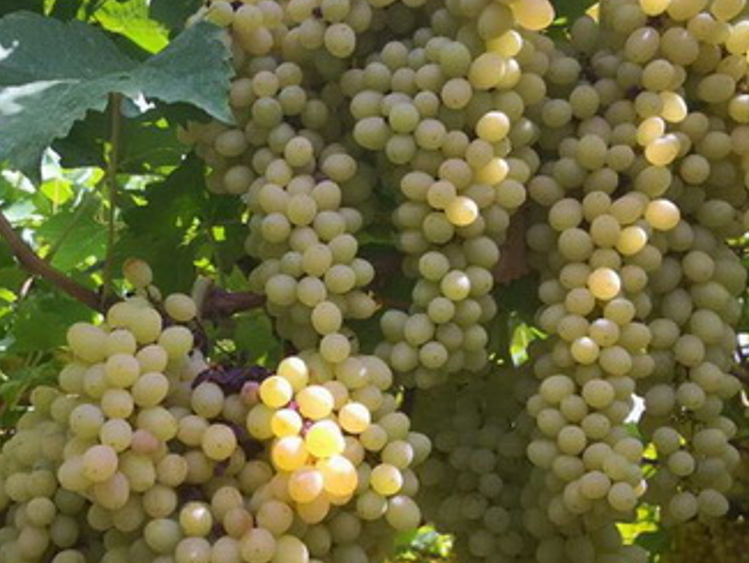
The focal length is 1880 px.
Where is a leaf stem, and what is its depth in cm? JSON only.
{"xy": [111, 183], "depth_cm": 94.1}
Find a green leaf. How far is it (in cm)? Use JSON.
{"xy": [67, 77], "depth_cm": 90.9}
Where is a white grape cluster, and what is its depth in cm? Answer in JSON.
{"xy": [192, 552], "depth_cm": 77.9}
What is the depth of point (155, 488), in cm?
79.7
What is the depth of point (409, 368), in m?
0.844
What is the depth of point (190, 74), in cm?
86.2
